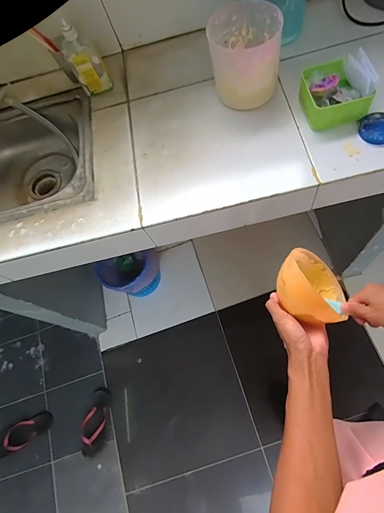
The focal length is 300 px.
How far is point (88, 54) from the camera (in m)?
0.75
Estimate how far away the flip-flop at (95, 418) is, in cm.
135.1
